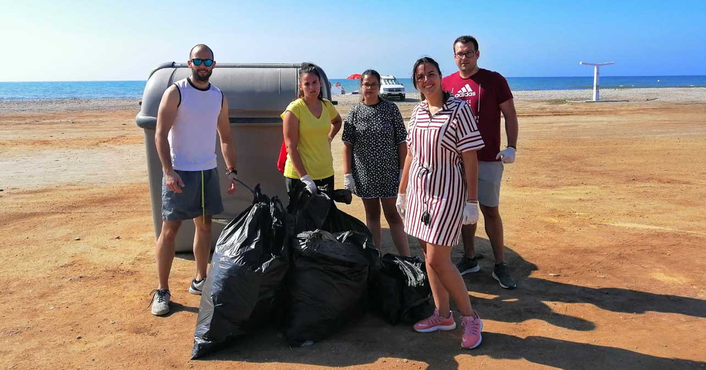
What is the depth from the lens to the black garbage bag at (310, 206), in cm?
366.4
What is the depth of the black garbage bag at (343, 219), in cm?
377.0
